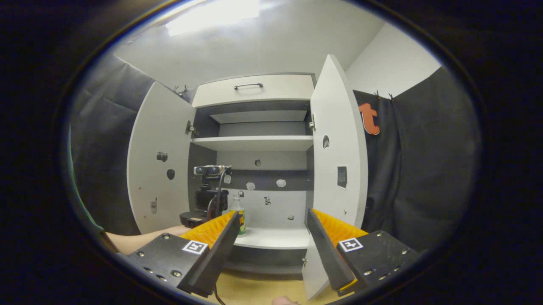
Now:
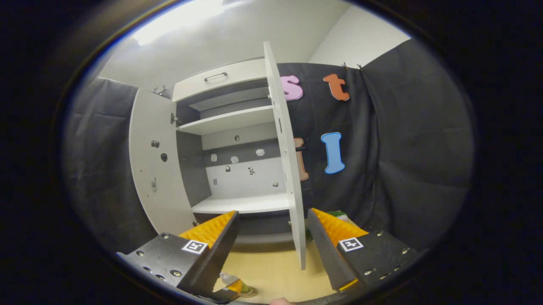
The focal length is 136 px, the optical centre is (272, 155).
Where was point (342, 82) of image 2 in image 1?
[374, 113]
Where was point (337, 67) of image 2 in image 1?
[369, 96]
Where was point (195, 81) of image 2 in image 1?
[223, 87]
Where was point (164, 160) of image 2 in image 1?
[171, 177]
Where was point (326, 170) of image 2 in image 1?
hidden
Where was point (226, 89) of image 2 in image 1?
[259, 105]
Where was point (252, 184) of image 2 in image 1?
[265, 215]
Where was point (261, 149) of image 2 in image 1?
[283, 180]
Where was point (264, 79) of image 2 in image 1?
[307, 101]
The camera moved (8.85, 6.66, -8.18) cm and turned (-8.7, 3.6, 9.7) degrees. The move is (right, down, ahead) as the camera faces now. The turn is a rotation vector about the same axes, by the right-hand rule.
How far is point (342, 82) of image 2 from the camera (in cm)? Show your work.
In image 1: (374, 113)
Lens distortion: too large to triangulate
Depth by eye ≈ 82.7 cm
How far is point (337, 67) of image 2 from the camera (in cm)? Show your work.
In image 1: (369, 96)
Lens distortion: too large to triangulate
Depth by eye ≈ 83.4 cm
